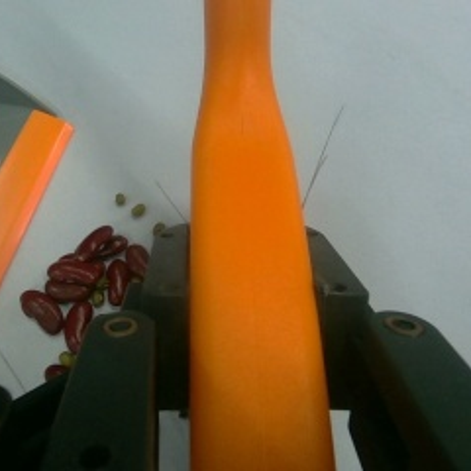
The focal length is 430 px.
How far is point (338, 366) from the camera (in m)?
0.08
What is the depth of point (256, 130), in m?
0.09
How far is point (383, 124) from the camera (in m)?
0.18
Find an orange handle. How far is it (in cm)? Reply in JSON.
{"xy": [258, 371], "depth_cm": 6.9}
